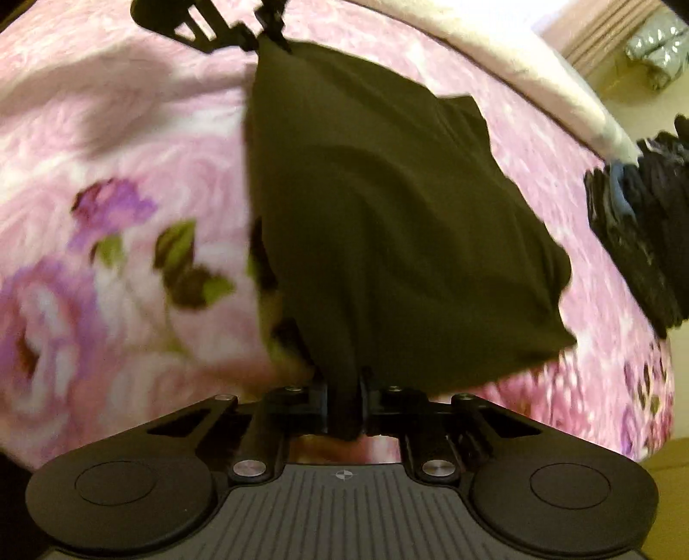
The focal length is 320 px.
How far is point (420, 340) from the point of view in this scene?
155mm

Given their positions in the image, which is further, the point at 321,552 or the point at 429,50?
the point at 429,50

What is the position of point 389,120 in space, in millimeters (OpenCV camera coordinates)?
(37, -122, 194)

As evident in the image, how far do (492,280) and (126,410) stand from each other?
0.23 metres

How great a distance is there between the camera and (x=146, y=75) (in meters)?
0.20

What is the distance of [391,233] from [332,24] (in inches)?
17.28

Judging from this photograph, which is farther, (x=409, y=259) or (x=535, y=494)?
(x=409, y=259)

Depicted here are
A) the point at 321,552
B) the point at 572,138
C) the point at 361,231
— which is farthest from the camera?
the point at 572,138

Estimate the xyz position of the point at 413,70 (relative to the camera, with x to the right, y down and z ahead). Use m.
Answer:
(0.112, -0.331, 0.369)

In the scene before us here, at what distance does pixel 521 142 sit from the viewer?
41.5 centimetres

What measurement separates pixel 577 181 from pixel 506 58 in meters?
0.30

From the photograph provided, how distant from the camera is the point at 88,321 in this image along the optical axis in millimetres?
134

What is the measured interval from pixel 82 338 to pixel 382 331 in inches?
6.26

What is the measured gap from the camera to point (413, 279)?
0.516ft

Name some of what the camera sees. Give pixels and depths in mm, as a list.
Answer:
- bedspread (128,172): 169 mm

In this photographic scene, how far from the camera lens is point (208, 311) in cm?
16.1

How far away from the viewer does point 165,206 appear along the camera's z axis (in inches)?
6.74

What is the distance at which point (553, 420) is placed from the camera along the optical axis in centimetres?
23.2
